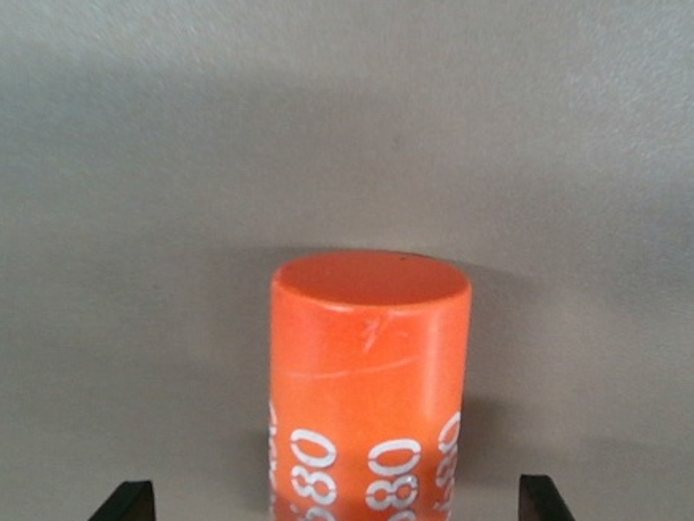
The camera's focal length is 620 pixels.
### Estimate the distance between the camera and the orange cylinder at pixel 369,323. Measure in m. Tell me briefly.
Estimated at 0.127 m.

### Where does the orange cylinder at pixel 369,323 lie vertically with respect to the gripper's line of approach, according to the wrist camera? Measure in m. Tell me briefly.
You need 0.052 m up.

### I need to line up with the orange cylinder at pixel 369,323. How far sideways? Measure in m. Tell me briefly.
My estimate is 0.008 m to the right.

